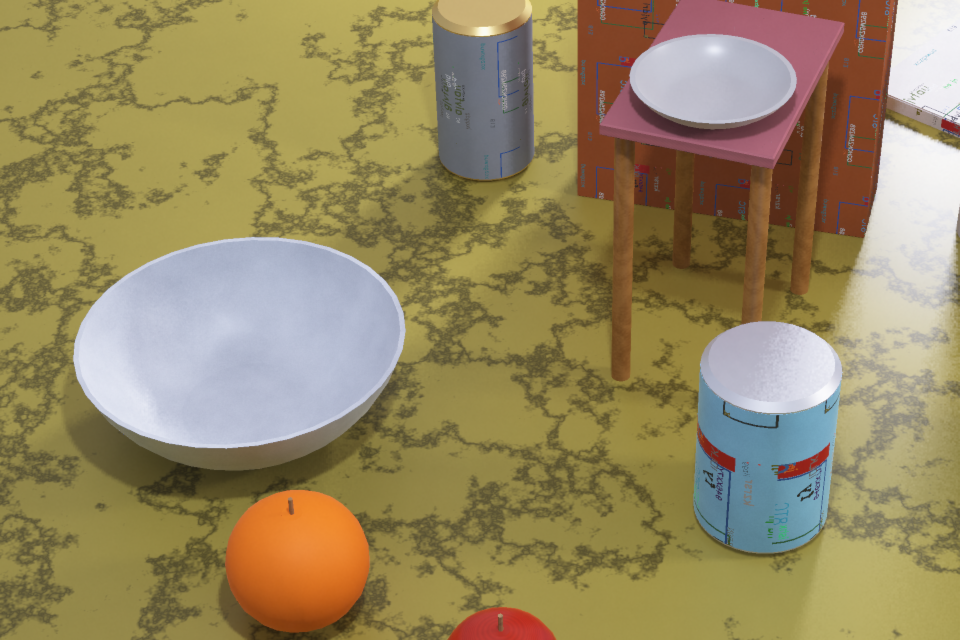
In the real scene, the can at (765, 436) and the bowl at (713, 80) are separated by 0.21 m, point to point.
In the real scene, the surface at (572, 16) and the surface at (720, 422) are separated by 0.58 m, point to point.
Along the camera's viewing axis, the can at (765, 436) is 1.06 m out.
